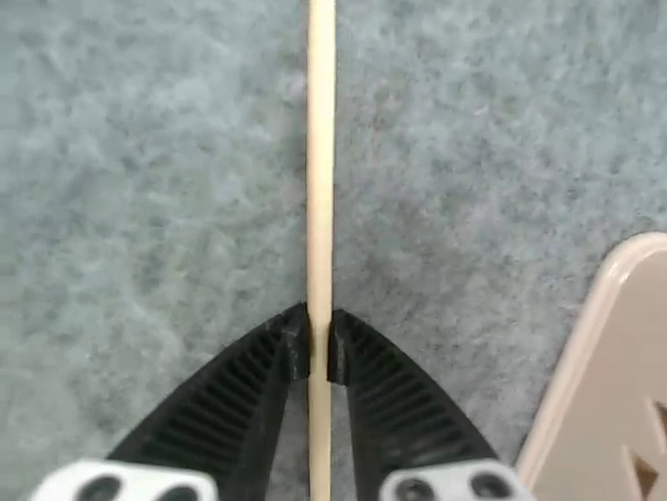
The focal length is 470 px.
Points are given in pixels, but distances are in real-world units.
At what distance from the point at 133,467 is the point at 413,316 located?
0.102 m

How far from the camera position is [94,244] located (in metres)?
0.130

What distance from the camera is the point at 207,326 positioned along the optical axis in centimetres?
14.5

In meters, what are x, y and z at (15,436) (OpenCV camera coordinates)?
(-0.100, 0.057, 0.142)

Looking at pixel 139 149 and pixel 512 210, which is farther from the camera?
pixel 512 210

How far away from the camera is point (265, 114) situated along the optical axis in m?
0.130

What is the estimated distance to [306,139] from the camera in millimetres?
134

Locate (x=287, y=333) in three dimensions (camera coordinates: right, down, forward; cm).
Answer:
(-1.4, 2.1, 12.0)

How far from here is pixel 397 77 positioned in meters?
0.133

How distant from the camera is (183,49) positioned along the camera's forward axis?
4.72 inches

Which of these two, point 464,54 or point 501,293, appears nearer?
point 464,54

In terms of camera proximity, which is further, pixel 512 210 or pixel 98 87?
pixel 512 210

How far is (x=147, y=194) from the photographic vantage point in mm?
129

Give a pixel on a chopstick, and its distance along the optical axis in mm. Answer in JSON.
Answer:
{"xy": [320, 156], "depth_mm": 131}

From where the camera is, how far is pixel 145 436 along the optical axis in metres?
0.085

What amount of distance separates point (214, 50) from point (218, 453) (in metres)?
0.096

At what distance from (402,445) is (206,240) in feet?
0.267

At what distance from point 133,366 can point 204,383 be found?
0.058 m
